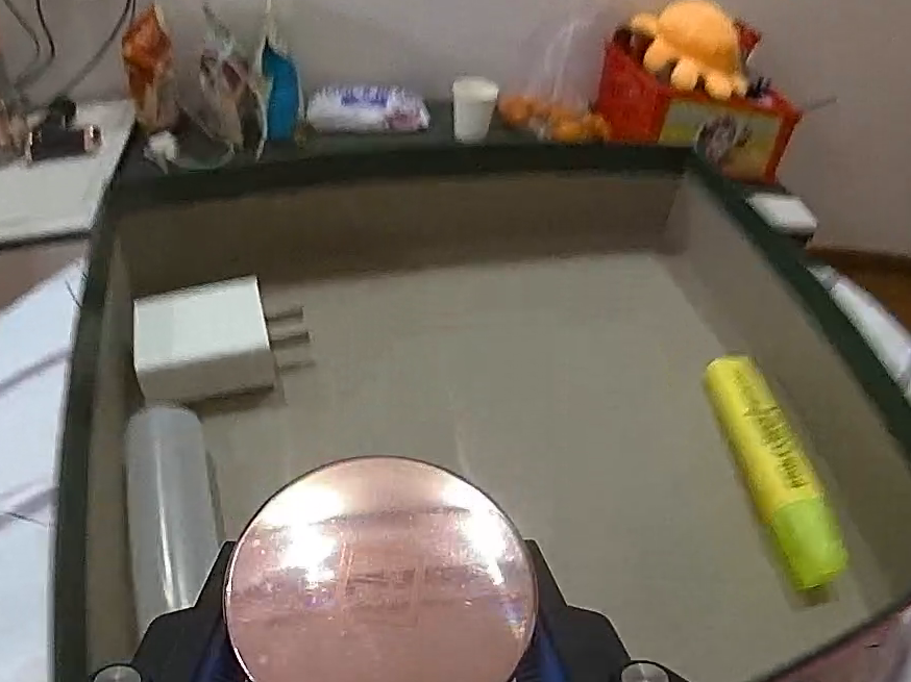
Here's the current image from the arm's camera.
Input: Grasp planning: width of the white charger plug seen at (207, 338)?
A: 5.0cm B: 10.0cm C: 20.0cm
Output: A
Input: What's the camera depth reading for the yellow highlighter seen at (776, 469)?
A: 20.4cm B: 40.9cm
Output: A
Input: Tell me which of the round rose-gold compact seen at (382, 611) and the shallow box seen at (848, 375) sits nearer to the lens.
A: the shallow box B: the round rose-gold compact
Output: B
